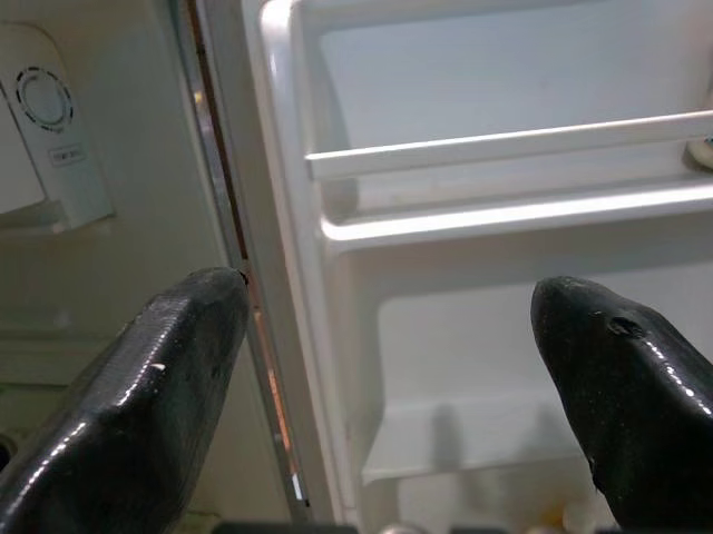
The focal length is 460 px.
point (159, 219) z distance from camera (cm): 34.1
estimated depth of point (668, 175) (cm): 31.6
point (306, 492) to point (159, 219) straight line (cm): 31.0
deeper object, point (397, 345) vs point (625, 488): point (397, 345)
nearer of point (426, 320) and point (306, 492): point (426, 320)
